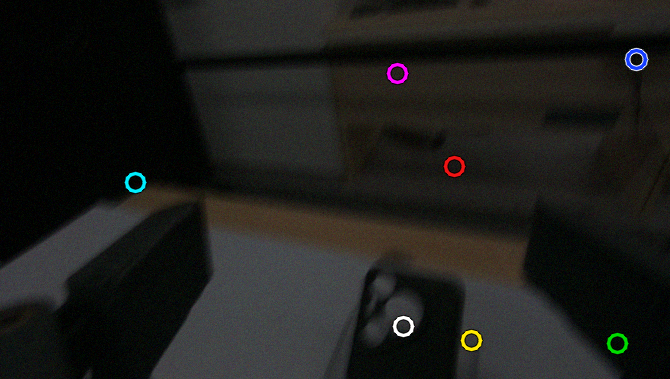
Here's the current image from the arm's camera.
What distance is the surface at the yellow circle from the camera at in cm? Somewhere near 24.8 centimeters.
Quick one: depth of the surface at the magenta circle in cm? 134.1 centimeters, roughly.
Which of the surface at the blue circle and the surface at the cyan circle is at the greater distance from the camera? The surface at the cyan circle, it's more distant.
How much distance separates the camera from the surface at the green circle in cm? Around 6.8 centimeters.
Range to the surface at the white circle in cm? 25.8 centimeters, roughly.
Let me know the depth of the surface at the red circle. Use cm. It's about 175.7 centimeters away.
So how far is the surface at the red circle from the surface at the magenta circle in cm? Just about 65.0 centimeters.
